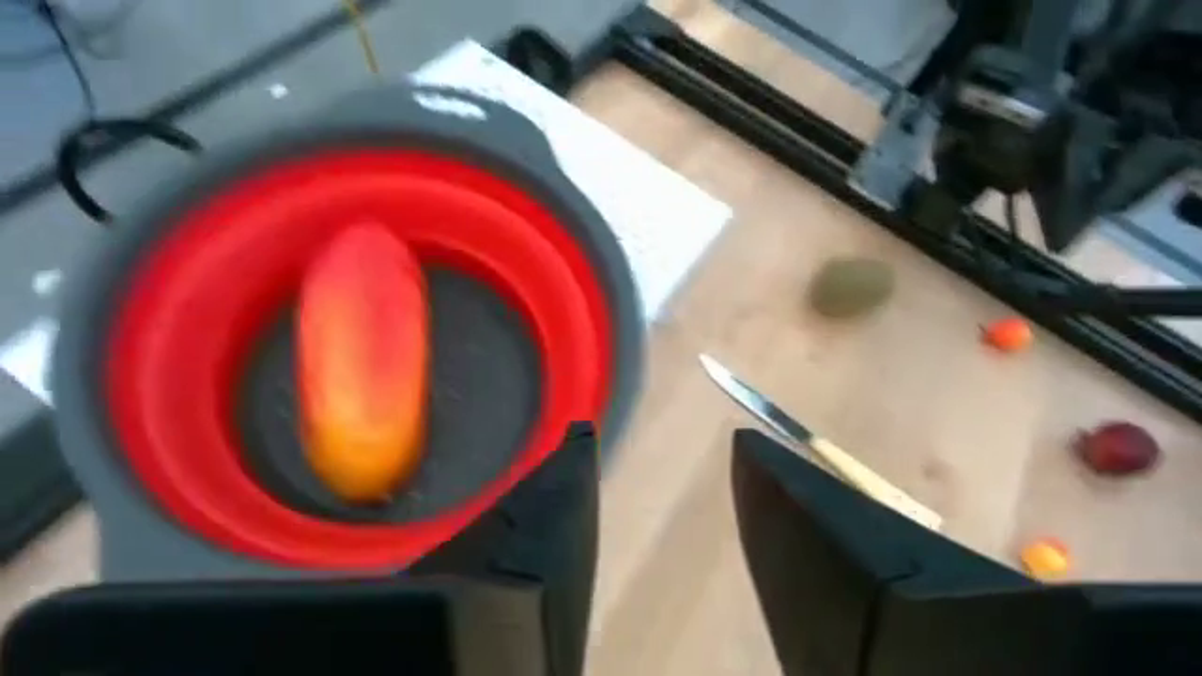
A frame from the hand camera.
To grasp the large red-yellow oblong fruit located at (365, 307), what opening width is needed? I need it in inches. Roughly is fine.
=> About 2 in
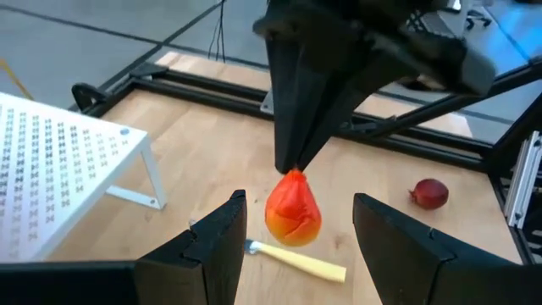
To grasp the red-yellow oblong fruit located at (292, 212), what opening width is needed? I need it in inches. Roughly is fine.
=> About 1 in
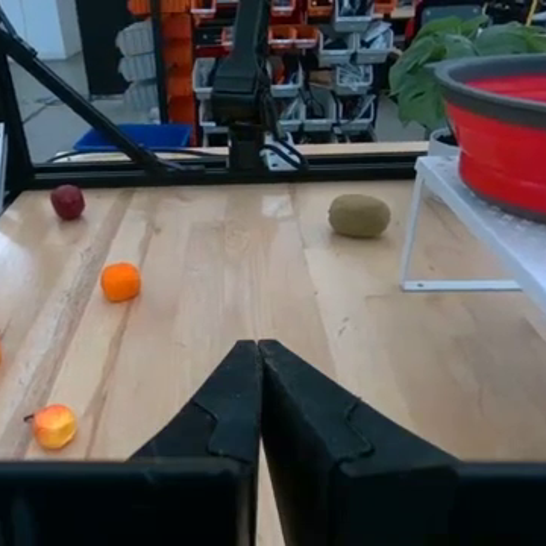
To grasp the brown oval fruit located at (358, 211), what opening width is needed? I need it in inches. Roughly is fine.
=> About 3 in
